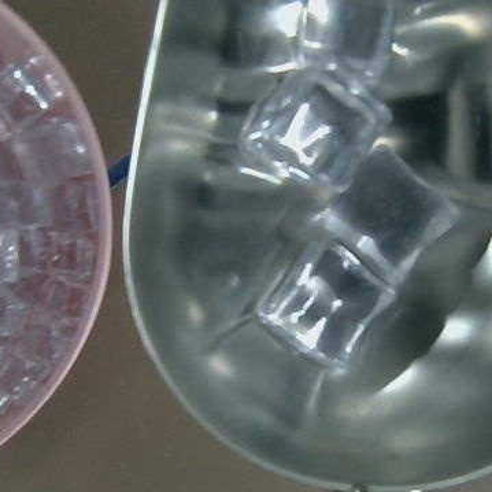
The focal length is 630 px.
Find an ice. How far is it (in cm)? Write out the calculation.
Position in the image: (328, 298)
Opposite edges: (294, 345), (357, 259)
Size in the image = sqrt((357 - 294)**2 + (345 - 259)**2) = 107 px
True size ~ 2.3 cm
Distance from the camera = focal length * true size / size in the image = 630 * 2.3 / 107 = 13.5 cm
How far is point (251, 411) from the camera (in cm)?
12.3
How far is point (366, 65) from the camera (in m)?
0.15
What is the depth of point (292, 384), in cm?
12.7
